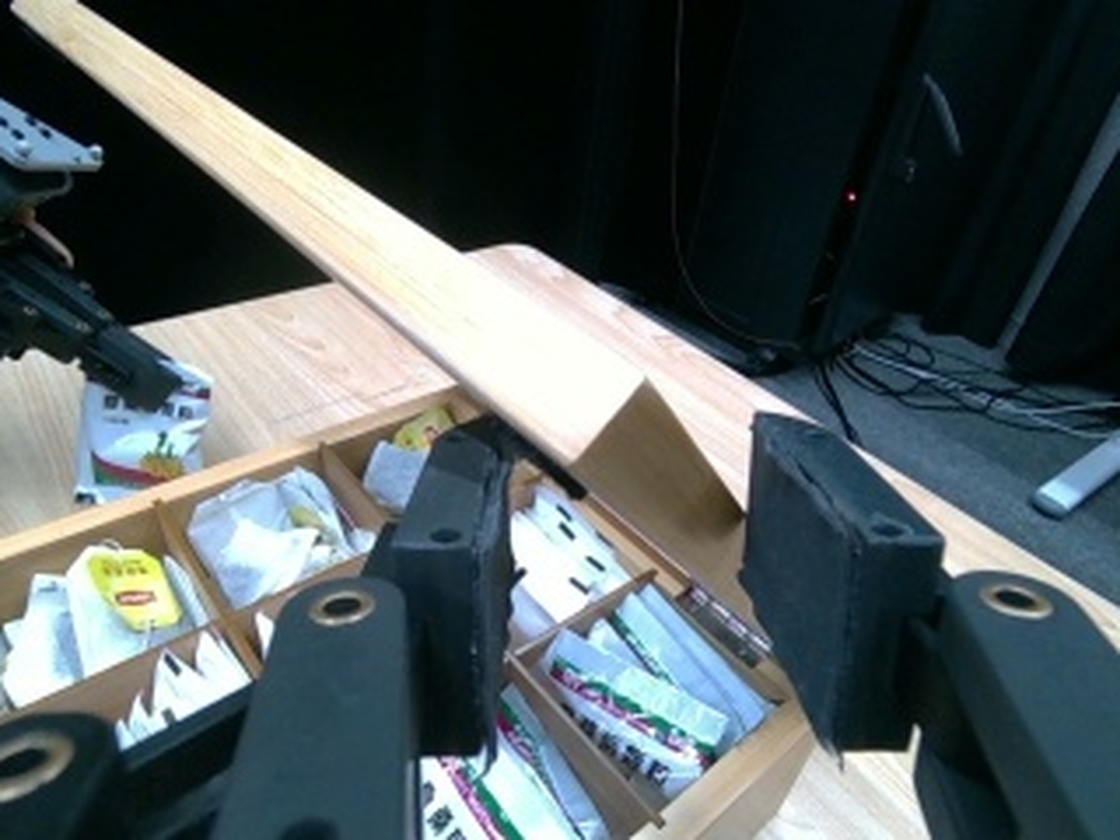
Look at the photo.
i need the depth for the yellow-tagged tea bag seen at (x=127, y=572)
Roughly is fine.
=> Estimated at 0.28 metres.
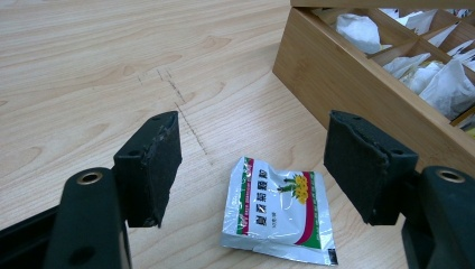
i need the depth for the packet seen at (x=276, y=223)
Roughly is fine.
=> Estimated at 0.16 metres.
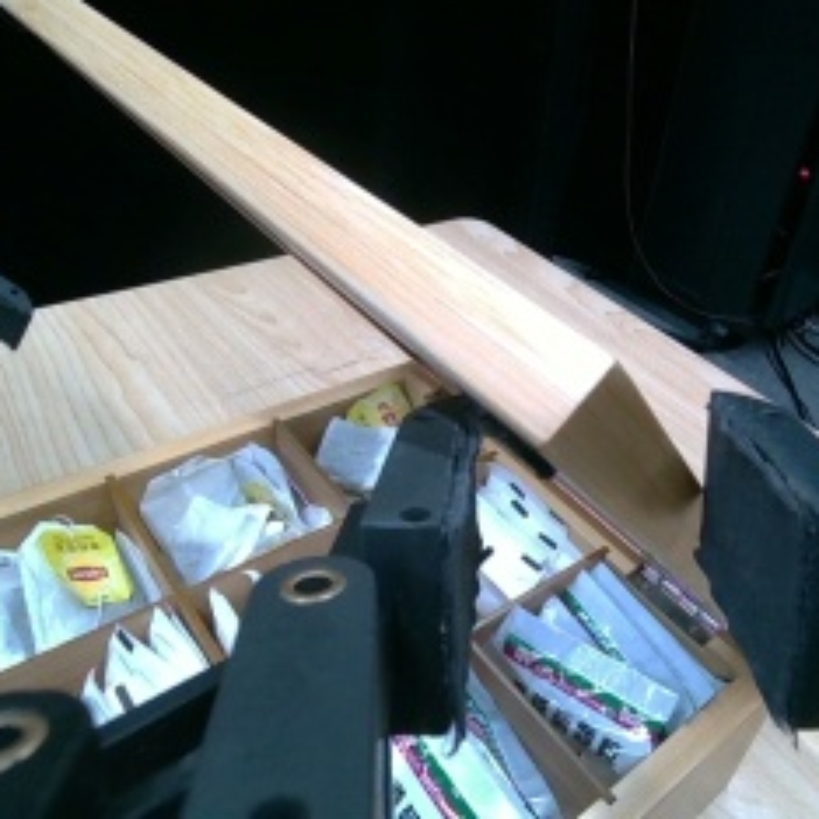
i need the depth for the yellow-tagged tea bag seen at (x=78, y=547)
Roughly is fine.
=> Estimated at 0.27 metres.
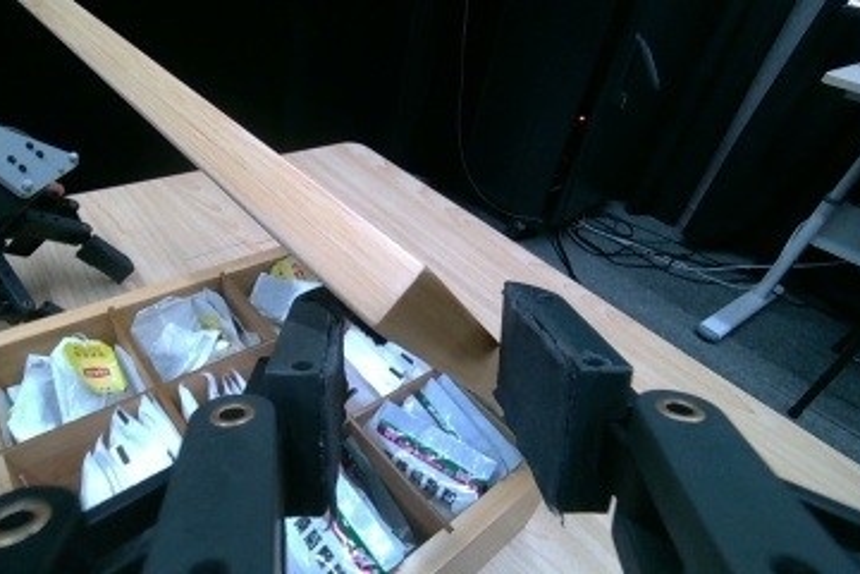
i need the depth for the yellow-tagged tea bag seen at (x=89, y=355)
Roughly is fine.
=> Estimated at 0.28 metres.
